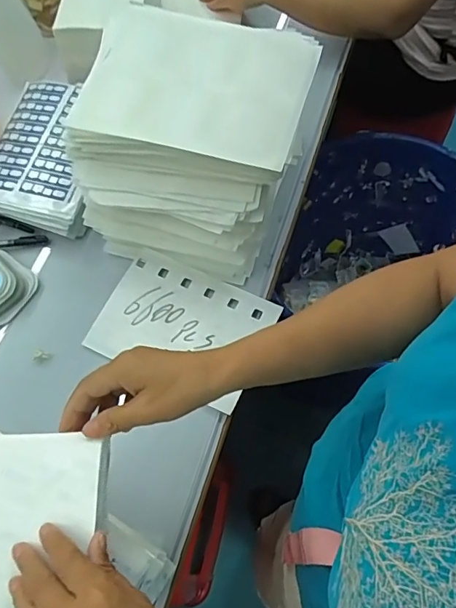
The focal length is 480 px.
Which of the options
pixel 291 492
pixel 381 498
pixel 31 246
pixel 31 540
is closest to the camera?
pixel 381 498

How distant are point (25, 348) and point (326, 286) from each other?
922 mm

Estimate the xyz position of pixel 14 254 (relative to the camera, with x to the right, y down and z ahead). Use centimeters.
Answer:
(-31.6, -7.2, 71.0)

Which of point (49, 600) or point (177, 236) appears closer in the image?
point (49, 600)

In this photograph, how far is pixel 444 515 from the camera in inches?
10.16

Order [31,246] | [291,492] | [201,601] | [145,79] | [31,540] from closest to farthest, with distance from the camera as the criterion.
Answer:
[31,540] < [145,79] < [31,246] < [201,601] < [291,492]

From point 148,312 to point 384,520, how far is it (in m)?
0.45

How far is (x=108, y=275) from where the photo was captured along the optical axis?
2.293 ft

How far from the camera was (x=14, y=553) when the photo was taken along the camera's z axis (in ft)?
1.14

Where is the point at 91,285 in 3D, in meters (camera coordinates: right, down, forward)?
(-0.199, -0.026, 0.696)

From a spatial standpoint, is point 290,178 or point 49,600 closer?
point 49,600

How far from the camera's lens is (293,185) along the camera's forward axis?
747 mm

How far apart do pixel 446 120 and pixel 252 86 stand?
2.649ft

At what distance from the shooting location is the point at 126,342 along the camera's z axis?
64.3cm

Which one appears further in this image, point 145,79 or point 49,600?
point 145,79

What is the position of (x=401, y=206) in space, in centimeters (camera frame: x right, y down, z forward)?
(41.5, -23.1, 116.2)

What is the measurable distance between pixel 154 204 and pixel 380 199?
73.9cm

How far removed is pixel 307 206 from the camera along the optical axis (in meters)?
1.11

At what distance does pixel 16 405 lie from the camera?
0.62 m

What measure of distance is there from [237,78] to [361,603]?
0.57m

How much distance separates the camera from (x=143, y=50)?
62.0 cm

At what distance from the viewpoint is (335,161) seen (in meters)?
1.08

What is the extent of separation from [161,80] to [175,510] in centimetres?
52.8
